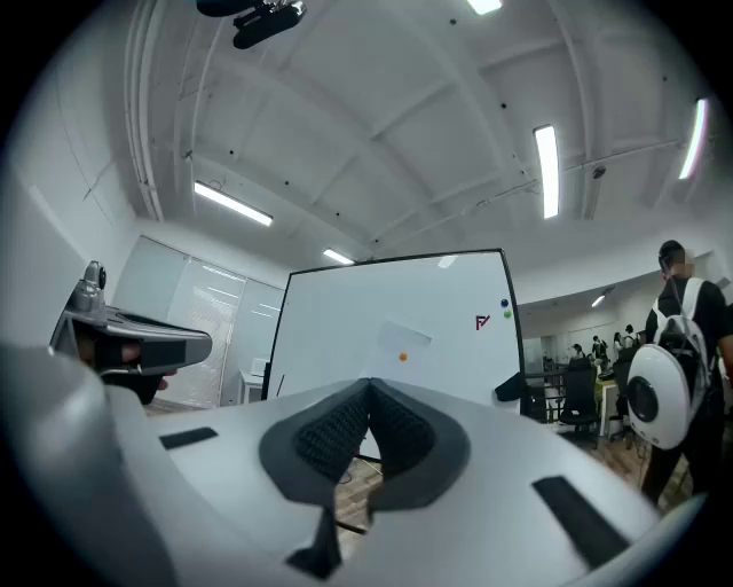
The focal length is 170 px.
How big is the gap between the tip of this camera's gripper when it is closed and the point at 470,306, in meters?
0.70

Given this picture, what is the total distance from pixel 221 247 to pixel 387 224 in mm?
3443

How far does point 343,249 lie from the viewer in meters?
4.28

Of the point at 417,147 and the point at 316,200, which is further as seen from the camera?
the point at 316,200

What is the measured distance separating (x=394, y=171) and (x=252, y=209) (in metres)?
2.19

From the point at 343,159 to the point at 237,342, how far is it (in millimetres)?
3612

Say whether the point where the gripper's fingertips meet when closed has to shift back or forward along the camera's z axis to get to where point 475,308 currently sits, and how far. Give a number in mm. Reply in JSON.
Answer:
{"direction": "forward", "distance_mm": 544}

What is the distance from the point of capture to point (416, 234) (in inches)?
145.29

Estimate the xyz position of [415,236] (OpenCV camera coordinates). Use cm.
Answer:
(106.6, -128.1, 378.9)

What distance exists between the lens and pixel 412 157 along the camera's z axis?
2.22 meters

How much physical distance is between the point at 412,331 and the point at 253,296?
10.944 ft

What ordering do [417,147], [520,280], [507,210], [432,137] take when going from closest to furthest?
1. [432,137]
2. [417,147]
3. [507,210]
4. [520,280]

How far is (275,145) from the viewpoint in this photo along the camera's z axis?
198.5cm

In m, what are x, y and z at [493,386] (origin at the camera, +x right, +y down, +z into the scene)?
(0.465, 0.353, 0.518)

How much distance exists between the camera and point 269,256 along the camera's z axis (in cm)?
341.3

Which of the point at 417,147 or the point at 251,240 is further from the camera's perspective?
the point at 251,240

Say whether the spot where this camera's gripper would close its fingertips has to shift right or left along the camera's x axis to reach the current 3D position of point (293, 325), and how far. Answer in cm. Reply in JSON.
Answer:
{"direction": "left", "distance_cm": 42.9}

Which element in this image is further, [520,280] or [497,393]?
[520,280]

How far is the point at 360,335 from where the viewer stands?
0.79 m

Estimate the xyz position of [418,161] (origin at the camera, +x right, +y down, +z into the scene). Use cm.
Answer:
(77.8, -204.9, 226.1)

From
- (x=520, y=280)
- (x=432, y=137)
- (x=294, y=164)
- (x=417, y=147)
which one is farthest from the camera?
(x=520, y=280)

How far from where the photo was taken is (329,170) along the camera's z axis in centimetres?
247.6

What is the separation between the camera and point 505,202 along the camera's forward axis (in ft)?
8.09

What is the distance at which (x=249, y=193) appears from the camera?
2613 millimetres

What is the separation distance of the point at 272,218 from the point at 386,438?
9.482 feet

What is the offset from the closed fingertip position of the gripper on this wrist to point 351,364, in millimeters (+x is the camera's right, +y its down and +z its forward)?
(-72, 270, 641)

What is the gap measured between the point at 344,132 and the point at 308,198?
1.49 m
